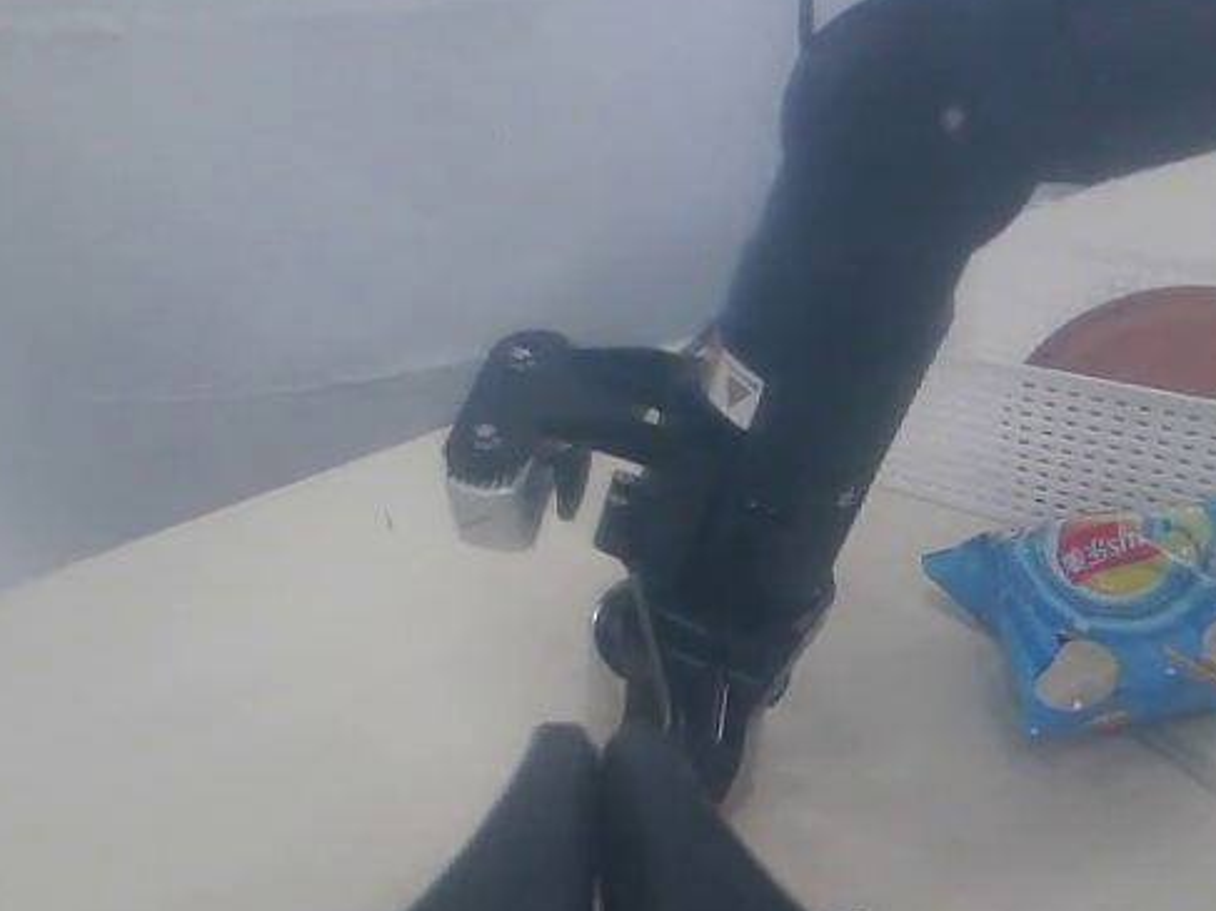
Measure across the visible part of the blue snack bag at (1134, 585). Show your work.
Physical size ≈ 8.1 cm
Edge pixels: (1122, 512), (1158, 719)
Apparent size = √((1158 - 1122)² + (719 - 512)²) = 210 px
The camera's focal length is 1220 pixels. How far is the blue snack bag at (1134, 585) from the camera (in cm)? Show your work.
Depth = focal length · physical size / apparent size = 1220 · 8.1 / 210 = 47.1 cm
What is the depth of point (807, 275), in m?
0.352
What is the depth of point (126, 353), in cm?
81.1
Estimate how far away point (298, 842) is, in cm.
48.5
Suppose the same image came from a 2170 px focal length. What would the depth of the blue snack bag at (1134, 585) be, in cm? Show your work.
Depth = focal length · physical size / apparent size = 2170 · 8.1 / 210 = 83.7 cm
